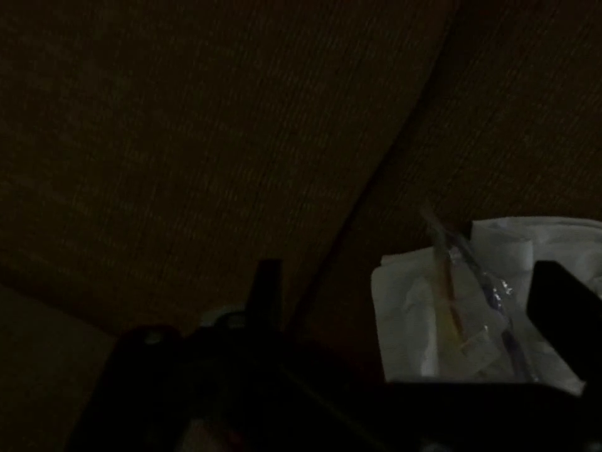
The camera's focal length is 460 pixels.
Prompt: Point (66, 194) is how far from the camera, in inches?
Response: Roughly 13 in

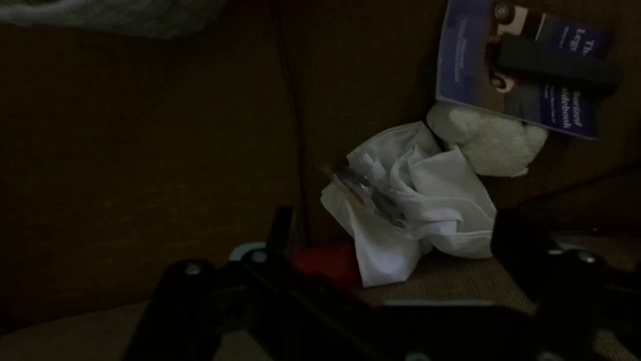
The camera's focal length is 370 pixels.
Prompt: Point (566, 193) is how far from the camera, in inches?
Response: Roughly 21 in

